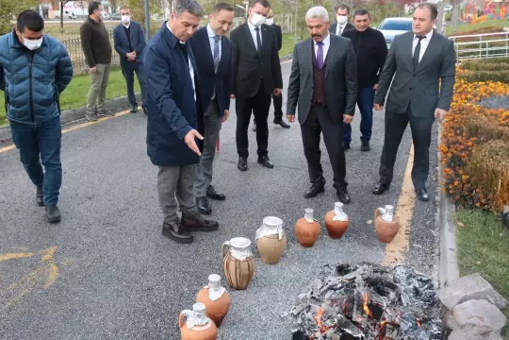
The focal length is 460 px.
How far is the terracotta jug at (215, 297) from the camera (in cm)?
278.1
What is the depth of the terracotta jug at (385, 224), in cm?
377.3
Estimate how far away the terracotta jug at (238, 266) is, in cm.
318.0
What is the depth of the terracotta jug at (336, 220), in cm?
389.1
